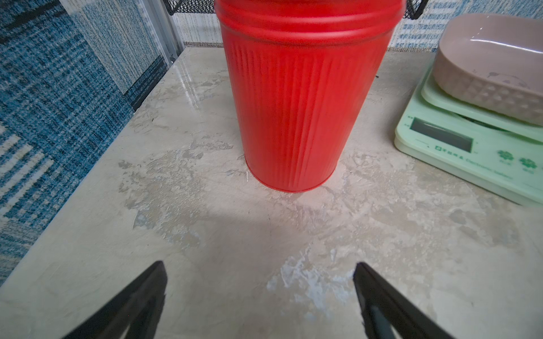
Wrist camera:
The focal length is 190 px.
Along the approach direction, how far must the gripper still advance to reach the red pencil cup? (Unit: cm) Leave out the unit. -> 4.1
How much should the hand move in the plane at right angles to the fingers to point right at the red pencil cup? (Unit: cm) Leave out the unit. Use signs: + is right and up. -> +2.0, +9.3
